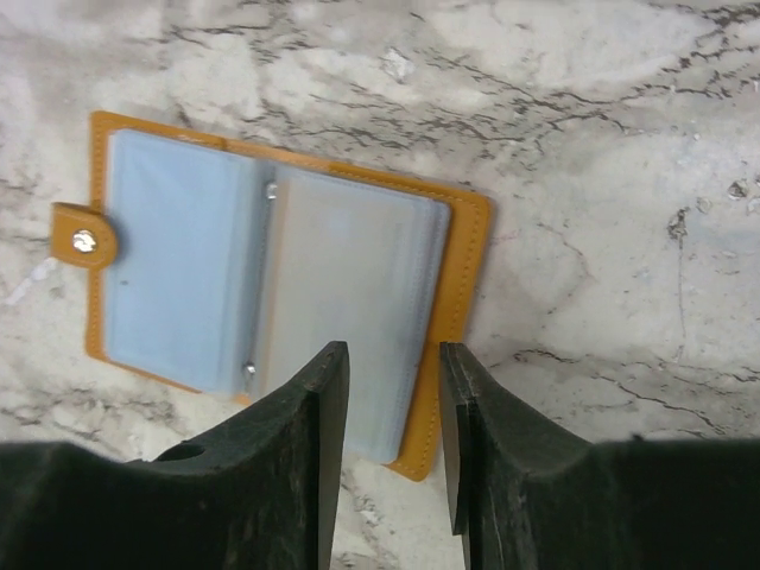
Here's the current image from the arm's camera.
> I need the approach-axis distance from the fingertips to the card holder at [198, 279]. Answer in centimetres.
4.4 centimetres
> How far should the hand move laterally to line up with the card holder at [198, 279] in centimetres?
left 7.4 centimetres
